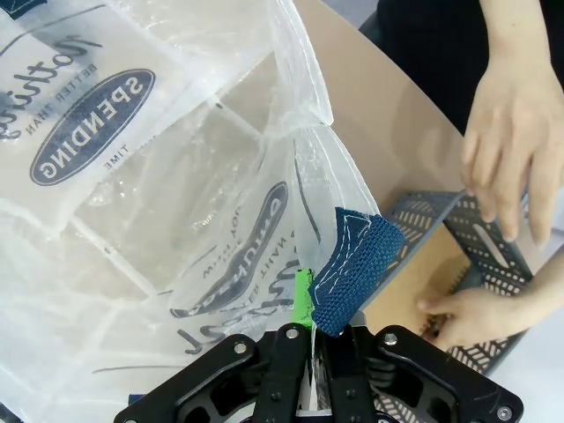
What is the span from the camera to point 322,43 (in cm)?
36.6

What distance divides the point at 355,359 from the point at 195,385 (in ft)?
0.153

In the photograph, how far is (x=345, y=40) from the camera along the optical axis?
369 millimetres

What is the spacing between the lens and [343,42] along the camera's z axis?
36.9cm

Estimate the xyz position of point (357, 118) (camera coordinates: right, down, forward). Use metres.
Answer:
(0.089, -0.124, 0.380)

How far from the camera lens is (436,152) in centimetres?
39.8

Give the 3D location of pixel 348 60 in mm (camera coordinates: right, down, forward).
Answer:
(80, -202, 372)

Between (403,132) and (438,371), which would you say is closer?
(438,371)

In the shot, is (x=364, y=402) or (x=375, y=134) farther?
(x=375, y=134)

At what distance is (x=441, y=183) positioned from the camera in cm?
40.3

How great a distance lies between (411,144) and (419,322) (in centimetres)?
23.8

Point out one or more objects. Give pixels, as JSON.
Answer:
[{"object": "store", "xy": [480, 233]}]

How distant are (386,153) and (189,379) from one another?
1.208ft

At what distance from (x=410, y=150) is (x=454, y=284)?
7.64 inches

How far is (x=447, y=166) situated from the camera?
0.403 meters

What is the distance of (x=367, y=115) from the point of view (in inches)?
15.00

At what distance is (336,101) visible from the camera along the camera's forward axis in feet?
1.229
